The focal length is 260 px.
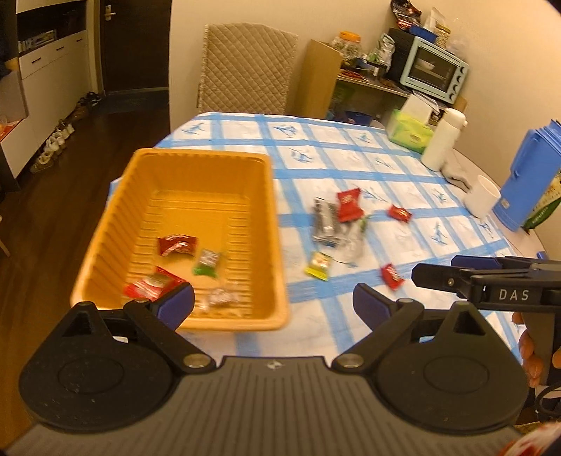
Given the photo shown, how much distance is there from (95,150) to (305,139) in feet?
6.073

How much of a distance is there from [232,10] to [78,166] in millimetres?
1485

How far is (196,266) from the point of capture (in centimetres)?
31.5

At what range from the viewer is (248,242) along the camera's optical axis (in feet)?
1.186

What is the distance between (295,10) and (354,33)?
33.5cm

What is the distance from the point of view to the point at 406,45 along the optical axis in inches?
38.97

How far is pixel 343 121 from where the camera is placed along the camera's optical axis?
1274mm

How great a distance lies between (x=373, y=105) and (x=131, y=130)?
1.896m

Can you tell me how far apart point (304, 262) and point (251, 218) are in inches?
4.02

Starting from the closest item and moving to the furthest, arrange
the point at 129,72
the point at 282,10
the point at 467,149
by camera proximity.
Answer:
1. the point at 282,10
2. the point at 467,149
3. the point at 129,72

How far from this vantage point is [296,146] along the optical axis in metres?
0.566

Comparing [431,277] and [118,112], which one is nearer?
[431,277]

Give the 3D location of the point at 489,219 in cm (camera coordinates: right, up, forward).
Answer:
(58.9, 0.7, 53.5)

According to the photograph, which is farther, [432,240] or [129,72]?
[129,72]

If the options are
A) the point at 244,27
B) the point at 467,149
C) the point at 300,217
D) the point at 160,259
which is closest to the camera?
the point at 160,259

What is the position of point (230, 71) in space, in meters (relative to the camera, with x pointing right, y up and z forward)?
(-0.200, 0.692, 1.054)

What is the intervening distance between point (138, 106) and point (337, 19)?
6.776 feet

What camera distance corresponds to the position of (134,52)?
213.5 centimetres

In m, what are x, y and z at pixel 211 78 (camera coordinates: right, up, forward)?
(-0.289, 0.662, 1.050)

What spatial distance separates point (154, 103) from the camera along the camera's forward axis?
7.444ft

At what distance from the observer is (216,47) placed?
3.121ft

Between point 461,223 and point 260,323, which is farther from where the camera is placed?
point 461,223

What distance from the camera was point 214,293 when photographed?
291 mm
